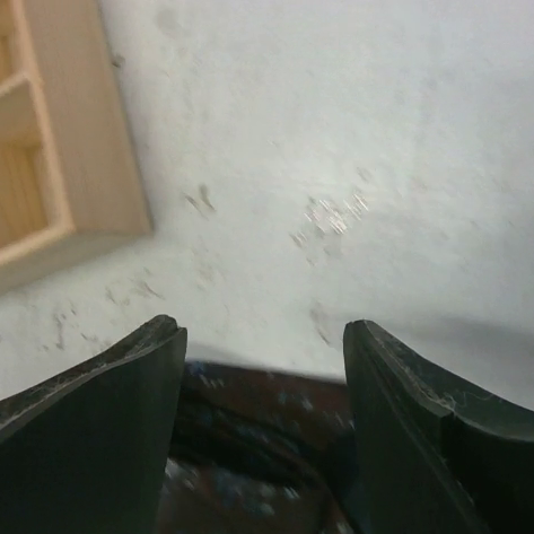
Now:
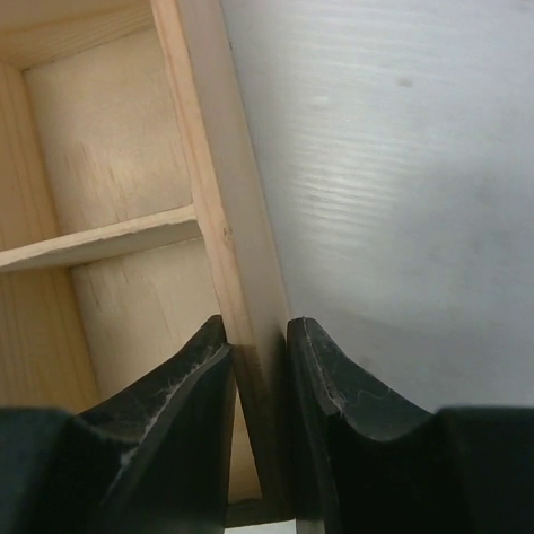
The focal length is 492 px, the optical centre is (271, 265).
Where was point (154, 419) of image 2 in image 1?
on the gripper
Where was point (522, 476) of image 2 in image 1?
on the gripper
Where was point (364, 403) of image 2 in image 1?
on the gripper
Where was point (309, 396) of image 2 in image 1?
on the gripper
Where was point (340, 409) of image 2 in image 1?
on the gripper
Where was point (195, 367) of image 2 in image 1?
on the gripper
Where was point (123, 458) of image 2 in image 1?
on the gripper
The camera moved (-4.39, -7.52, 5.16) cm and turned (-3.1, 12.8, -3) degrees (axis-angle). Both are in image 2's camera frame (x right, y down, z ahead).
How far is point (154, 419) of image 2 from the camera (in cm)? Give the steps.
Match in image 1: it moves with the camera, so can't triangulate
Estimated depth ≈ 7.1 cm
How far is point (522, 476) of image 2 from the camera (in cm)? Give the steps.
Match in image 1: it moves with the camera, so can't triangulate
Estimated depth ≈ 3.0 cm
